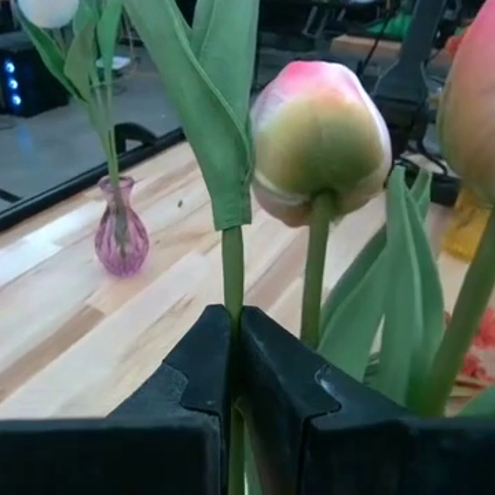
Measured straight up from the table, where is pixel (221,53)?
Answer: 30.0 cm
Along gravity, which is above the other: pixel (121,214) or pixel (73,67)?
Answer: pixel (73,67)
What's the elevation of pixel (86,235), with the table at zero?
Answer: 0.0 cm
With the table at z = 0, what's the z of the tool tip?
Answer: 24.4 cm
